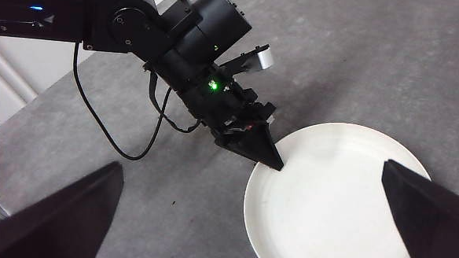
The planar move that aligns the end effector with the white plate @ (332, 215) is 9.2cm to the right and 21.3cm down.
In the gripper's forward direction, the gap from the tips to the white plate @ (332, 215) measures 22.3cm.
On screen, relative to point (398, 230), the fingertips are higher.
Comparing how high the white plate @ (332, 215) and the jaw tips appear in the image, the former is lower.
